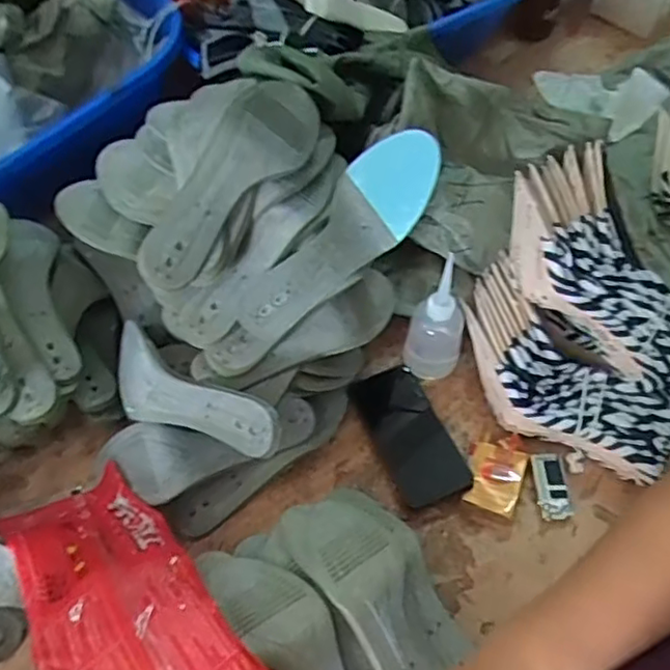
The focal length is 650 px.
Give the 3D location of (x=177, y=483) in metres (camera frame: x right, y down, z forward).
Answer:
(-0.156, 0.148, 0.647)

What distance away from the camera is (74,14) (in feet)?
2.606

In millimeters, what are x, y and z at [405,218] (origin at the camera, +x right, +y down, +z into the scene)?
(68, -114, 635)

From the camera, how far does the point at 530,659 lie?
35.2 cm

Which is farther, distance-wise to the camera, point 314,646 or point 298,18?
point 298,18

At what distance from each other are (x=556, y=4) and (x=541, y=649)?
43.40 inches

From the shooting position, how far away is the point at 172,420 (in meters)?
0.635

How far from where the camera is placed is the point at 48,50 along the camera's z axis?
79.3 cm

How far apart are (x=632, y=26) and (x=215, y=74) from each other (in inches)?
31.40

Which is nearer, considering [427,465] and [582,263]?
[582,263]

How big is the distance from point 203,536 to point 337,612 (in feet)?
0.620

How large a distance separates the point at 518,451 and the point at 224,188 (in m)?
0.414

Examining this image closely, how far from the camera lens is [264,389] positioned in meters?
0.658

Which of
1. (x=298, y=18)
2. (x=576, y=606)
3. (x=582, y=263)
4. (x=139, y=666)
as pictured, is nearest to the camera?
(x=576, y=606)

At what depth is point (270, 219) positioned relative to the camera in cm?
62.6

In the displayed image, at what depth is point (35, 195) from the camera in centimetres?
75.0

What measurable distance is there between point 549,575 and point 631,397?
0.678 feet

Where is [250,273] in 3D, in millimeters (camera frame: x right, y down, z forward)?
(-82, -60, 634)

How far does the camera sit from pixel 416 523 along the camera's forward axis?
26.61 inches

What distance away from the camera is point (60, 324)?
681 mm

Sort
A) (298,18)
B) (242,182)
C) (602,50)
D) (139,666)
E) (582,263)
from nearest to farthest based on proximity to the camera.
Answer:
(139,666), (242,182), (582,263), (298,18), (602,50)

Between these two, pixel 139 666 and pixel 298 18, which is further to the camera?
pixel 298 18

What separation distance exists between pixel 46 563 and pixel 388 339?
441 mm
